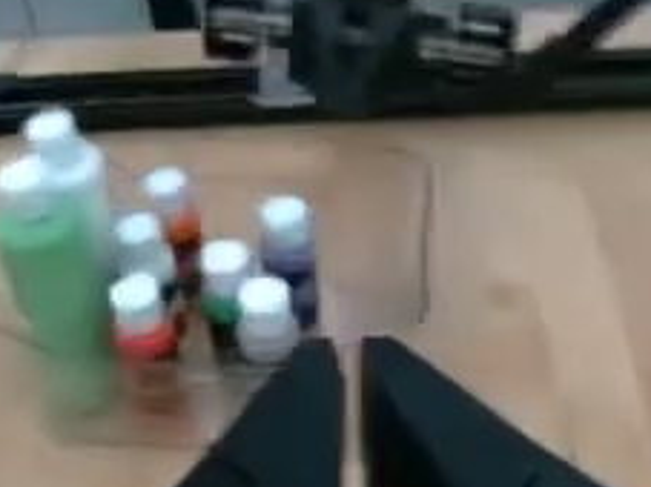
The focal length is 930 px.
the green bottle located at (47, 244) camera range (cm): 49.8
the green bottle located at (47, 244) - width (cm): 5.0
